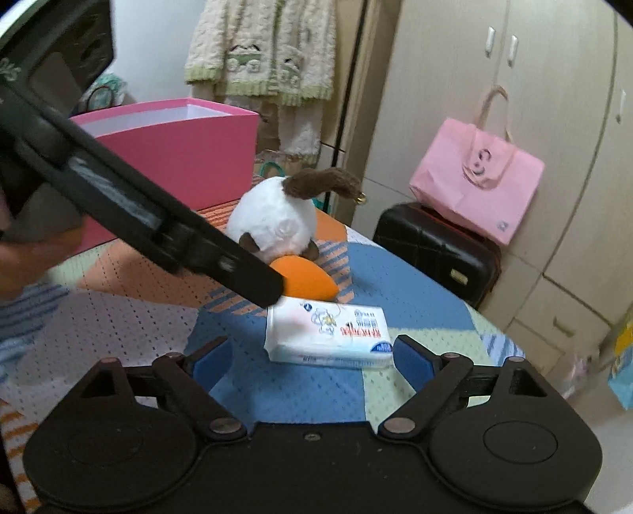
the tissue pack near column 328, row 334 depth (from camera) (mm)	180
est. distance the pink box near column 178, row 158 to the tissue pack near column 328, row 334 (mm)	227
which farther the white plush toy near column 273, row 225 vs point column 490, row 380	white plush toy near column 273, row 225
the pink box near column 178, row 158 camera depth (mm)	260
